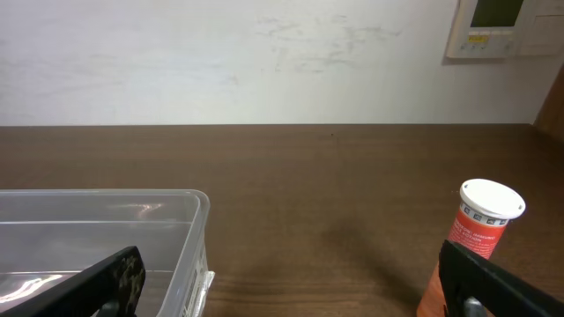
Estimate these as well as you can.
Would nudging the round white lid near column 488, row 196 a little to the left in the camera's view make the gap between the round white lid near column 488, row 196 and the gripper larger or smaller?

Smaller.

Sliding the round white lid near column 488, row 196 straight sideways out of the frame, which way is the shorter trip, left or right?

Right.

